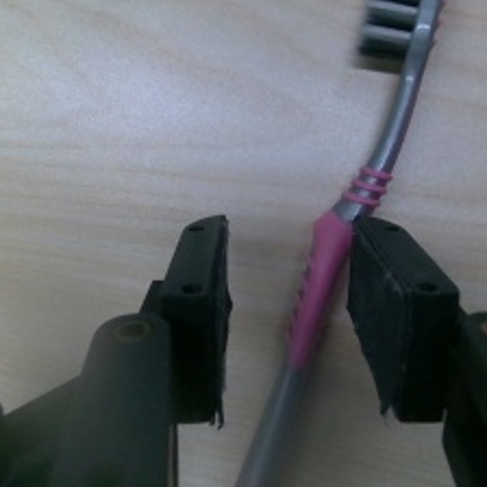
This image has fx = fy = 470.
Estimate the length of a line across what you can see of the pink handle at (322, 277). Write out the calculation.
Physical size: about 3.7 cm
Endpoints: (303, 365), (337, 215)
Size in pixels = sqrt((337 - 303)^2 + (365 - 215)^2) = 154 px
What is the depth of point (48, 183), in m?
0.131
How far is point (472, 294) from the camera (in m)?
0.120
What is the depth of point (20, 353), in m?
0.133
